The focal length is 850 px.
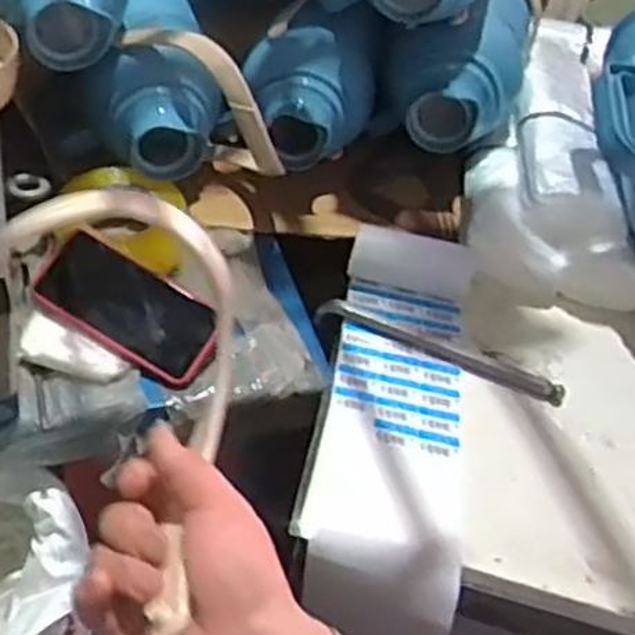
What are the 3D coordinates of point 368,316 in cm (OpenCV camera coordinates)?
(4.6, -0.2, 79.4)

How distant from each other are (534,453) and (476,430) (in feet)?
0.155

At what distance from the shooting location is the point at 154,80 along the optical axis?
32.18 inches

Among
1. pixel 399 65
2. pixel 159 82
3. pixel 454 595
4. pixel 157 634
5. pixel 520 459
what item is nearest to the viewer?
pixel 157 634

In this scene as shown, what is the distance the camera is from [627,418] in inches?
29.78

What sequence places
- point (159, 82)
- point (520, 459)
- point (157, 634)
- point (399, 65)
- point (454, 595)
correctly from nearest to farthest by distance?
point (157, 634)
point (454, 595)
point (520, 459)
point (159, 82)
point (399, 65)

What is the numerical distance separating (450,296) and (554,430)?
0.528 feet

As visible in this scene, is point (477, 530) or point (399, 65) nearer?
point (477, 530)

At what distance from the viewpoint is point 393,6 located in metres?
0.809

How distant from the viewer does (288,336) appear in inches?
30.57

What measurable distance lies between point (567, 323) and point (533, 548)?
0.254 metres

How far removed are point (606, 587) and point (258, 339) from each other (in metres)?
0.332

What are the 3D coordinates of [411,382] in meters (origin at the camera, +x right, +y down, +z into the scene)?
(0.080, 0.056, 0.749)

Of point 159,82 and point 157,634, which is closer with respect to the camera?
point 157,634

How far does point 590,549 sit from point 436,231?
366mm

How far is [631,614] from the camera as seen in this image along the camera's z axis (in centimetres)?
62.5

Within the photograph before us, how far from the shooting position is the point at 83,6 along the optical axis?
28.58 inches

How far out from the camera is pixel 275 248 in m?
0.879

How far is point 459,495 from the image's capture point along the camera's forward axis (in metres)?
0.662

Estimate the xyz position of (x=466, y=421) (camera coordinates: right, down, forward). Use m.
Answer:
(0.121, 0.085, 0.722)

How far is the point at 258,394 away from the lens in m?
0.735

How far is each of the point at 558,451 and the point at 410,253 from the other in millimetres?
223

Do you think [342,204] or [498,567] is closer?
[498,567]
